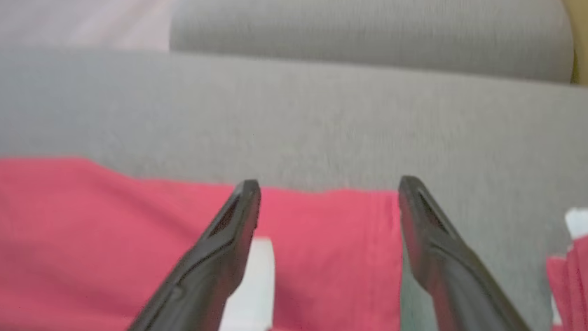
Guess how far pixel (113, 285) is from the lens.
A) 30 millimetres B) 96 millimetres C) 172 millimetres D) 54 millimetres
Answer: C)
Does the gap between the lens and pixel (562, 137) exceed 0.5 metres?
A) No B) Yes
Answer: A)
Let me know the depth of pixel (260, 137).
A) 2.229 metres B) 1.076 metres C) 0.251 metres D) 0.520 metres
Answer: C)
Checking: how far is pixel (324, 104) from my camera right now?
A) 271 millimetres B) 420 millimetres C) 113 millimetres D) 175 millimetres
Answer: A)
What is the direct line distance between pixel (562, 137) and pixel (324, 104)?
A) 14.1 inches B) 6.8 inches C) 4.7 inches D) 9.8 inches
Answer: B)
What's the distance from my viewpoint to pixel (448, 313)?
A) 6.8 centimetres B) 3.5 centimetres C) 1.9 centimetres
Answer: A)
